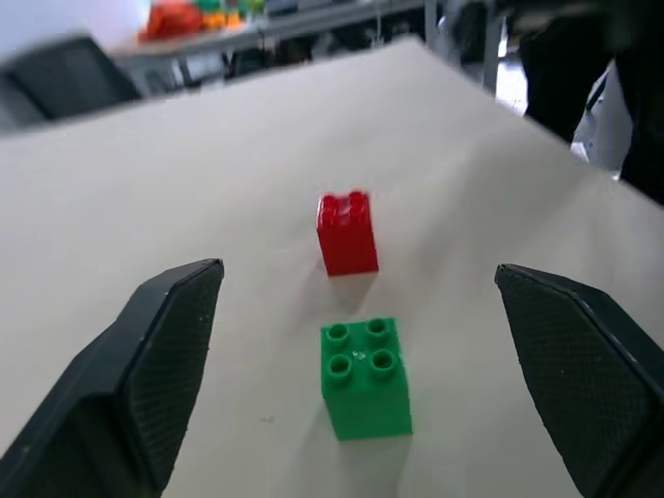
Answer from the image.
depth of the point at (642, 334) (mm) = 66
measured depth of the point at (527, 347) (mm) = 91
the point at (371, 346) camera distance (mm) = 157
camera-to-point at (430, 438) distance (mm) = 156
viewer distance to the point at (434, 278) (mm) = 233
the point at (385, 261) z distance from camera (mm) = 253
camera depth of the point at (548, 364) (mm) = 81
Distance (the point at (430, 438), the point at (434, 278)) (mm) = 97
